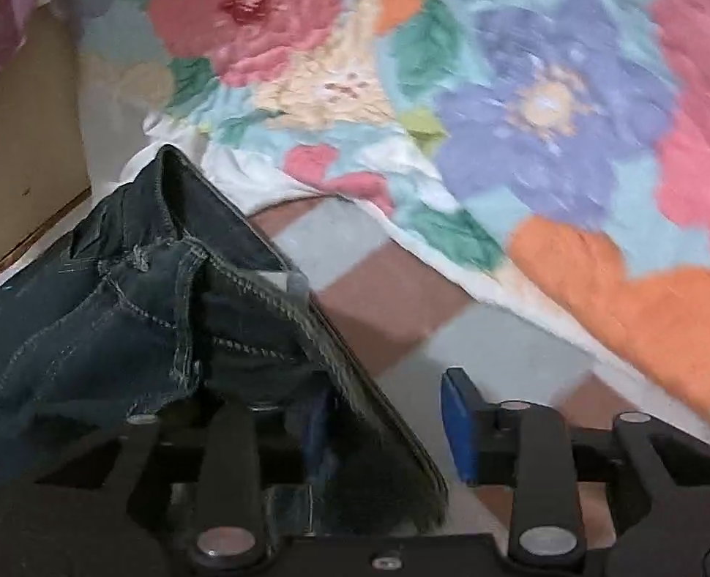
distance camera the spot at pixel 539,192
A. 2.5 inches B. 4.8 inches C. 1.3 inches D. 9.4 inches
D.
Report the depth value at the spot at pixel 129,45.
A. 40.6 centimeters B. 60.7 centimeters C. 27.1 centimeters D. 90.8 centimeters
A.
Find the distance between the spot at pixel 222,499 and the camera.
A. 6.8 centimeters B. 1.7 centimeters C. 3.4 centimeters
A.
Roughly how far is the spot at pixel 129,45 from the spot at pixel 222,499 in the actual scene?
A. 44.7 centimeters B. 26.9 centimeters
A.
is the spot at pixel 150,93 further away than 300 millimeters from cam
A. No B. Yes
B.
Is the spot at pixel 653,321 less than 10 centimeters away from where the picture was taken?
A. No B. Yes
A.
